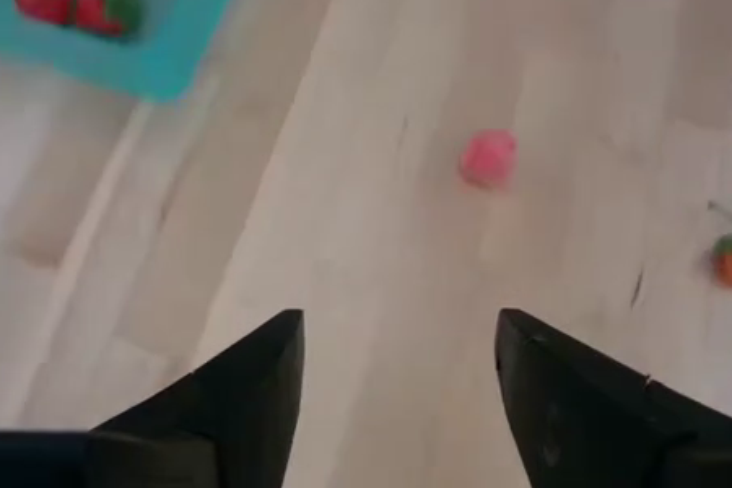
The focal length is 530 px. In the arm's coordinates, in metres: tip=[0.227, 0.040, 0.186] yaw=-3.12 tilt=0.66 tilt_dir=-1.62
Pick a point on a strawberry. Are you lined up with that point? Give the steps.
Strawberry: pixel (106, 0)
Going straight down, the gripper lands at: (344, 387)
Gap right in the picture ≈ -0.147 m
Gap up in the picture ≈ 0.227 m
Picture right, in the arm's axes = (cos(yaw), sin(yaw)) = (cos(-3.12), sin(-3.12)) = (-1.000, -0.022)
Picture up, in the arm's axes = (-sin(yaw), cos(yaw)) = (0.022, -1.000)
Move = gap right · picture right + gap up · picture up = -0.147 · (-1.000, -0.022) + 0.227 · (0.022, -1.000) = (0.152, -0.224) m
Target = tip + move = (0.227, 0.040) + (0.152, -0.224) = (0.379, -0.184) m
Distance to move = √(0.152² + (-0.224)²) = 0.271 m
Lined up (within 0.02 m)? 0.271 ≥ 0.02, so no
